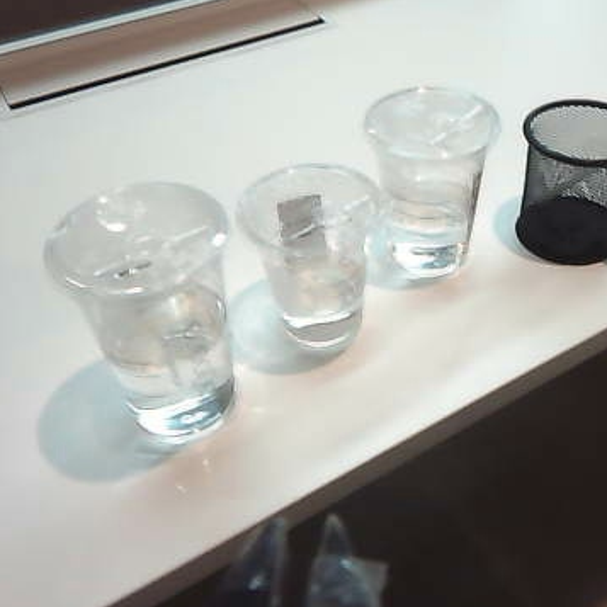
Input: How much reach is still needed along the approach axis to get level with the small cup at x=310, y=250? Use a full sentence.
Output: Moving straight along its axis, the tool tip reaches the level of the small cup at x=310, y=250 after 345 millimeters.
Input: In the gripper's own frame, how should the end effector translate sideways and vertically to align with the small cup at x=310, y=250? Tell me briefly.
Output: Shift 37 millimeters to the left and 153 millimeters down.
